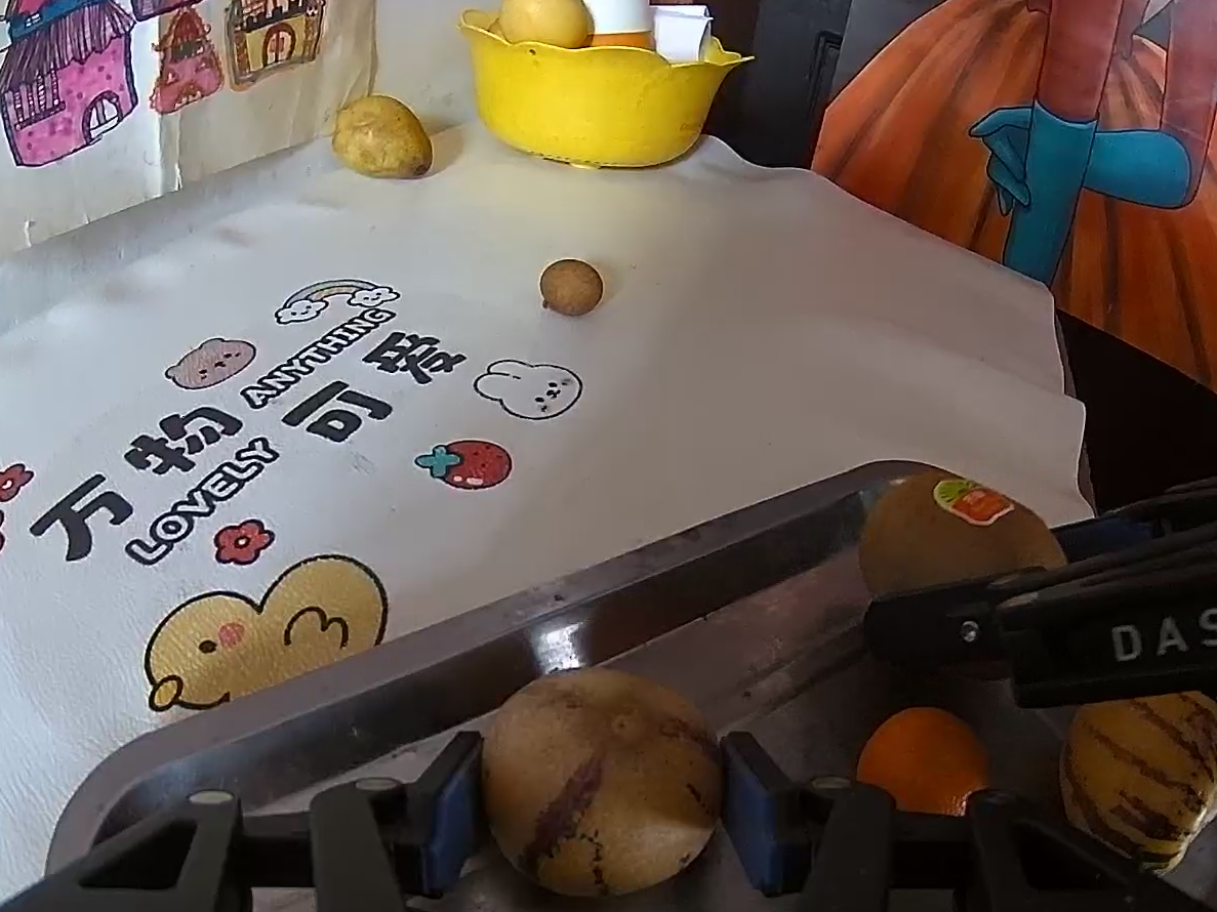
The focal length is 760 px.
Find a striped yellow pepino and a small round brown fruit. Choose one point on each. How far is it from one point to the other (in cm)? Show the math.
Striped yellow pepino: at (1149, 776), depth ≈ 14.3 cm
Small round brown fruit: at (570, 284), depth ≈ 32.6 cm
Difference across the image ≈ 22.9 cm
Depth difference = 32.6 - 14.3 = 18.3 cm
Distance = sqrt(difference across the image^2 + depth difference^2) = sqrt(22.9^2 + 18.3^2) = 29.3 cm
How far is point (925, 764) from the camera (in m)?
0.161
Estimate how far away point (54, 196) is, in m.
0.262
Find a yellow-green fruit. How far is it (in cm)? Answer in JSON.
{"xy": [382, 135], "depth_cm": 41.9}
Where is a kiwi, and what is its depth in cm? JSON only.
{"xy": [955, 535], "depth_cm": 17.7}
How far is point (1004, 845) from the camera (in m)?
0.077
